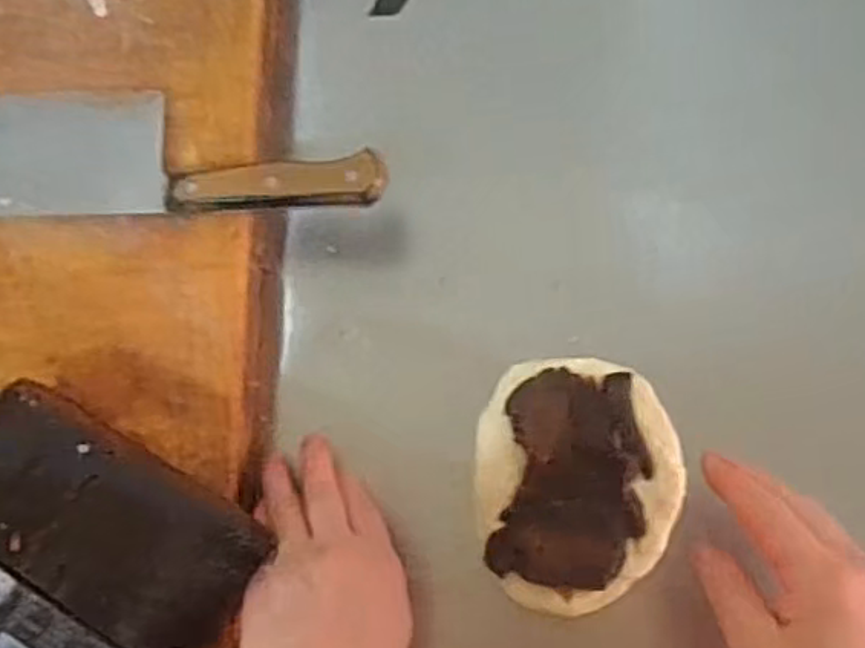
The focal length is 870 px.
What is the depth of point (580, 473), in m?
0.491
